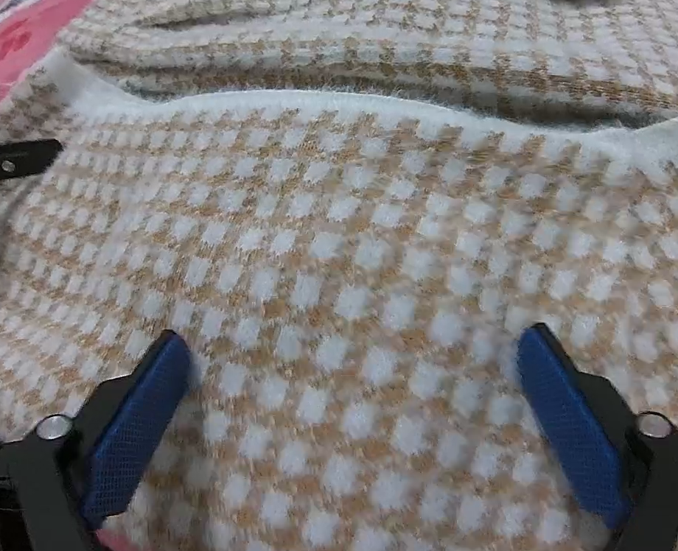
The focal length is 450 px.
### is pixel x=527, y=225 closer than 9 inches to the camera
yes

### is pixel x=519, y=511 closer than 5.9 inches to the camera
yes

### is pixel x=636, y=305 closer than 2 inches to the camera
no

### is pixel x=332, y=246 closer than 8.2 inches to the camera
yes

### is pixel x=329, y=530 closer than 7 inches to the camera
yes

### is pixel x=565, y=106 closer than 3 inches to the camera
no

